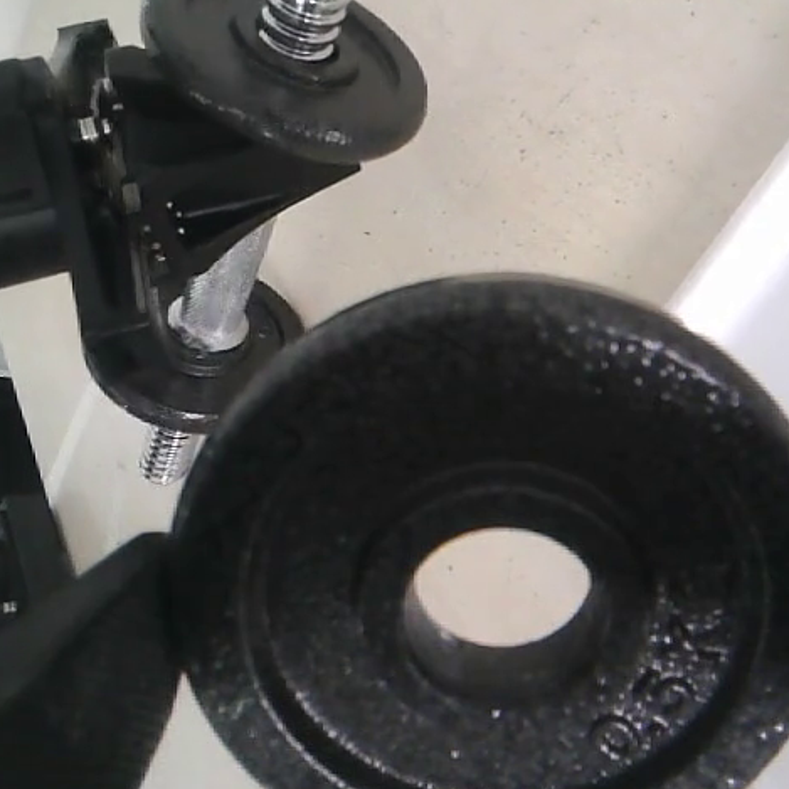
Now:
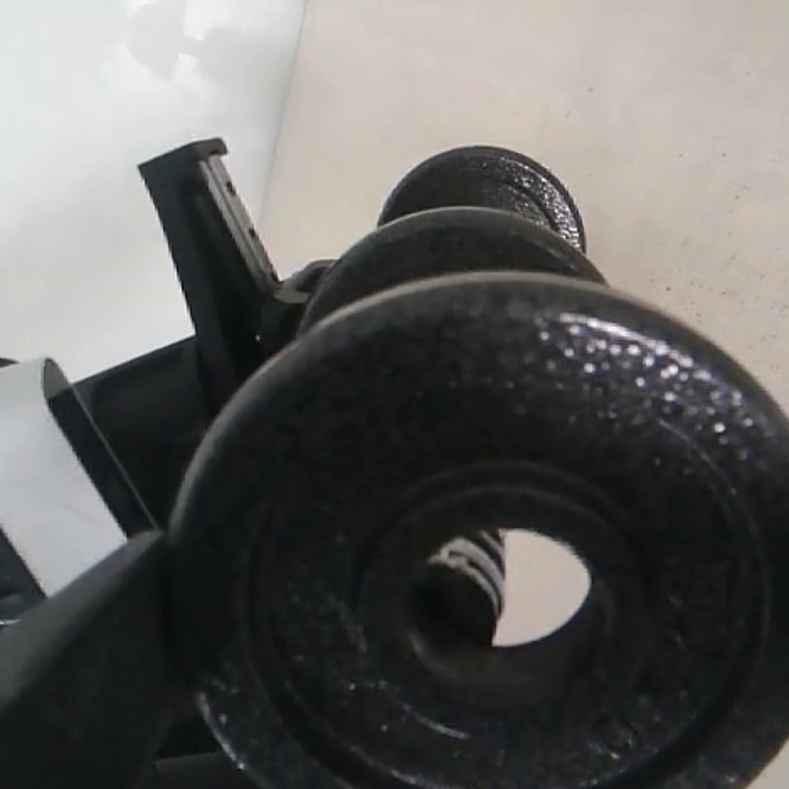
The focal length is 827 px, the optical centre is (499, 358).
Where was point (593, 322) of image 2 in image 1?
moved
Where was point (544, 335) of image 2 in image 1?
moved
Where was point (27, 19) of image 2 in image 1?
out of view
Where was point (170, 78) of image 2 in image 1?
out of view
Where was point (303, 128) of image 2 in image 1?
out of view
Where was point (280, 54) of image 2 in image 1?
out of view
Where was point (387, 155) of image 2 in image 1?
out of view
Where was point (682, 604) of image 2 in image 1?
moved
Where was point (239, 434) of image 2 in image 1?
on the gripper
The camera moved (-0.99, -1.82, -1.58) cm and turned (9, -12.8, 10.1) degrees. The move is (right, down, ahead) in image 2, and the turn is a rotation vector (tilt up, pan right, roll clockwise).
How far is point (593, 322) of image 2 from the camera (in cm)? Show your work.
Match in image 1: it moved, so can't triangulate
Depth by eye ≈ 9.0 cm
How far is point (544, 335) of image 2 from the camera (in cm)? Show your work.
Match in image 1: it moved, so can't triangulate
Depth by eye ≈ 8.9 cm
